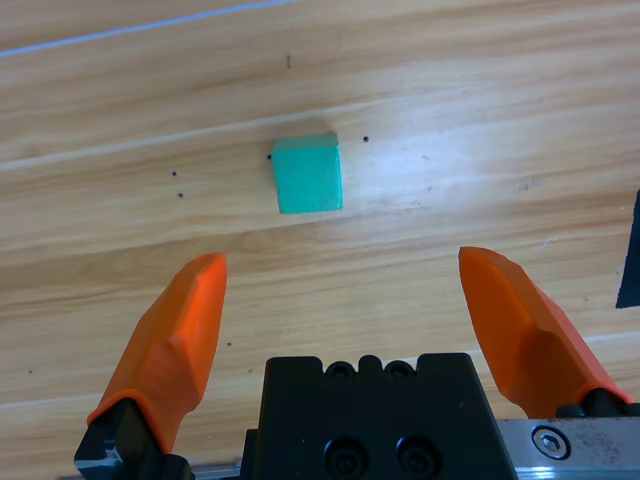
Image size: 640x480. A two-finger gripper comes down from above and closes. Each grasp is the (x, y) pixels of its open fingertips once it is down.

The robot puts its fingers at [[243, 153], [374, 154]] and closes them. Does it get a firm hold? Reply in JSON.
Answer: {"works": true}

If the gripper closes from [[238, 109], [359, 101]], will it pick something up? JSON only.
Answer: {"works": false, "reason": "misses"}

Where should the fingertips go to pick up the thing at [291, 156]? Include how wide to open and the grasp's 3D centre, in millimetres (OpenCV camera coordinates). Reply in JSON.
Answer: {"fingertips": [[264, 173], [356, 164]], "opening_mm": 63, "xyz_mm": [-6, -50, 264]}

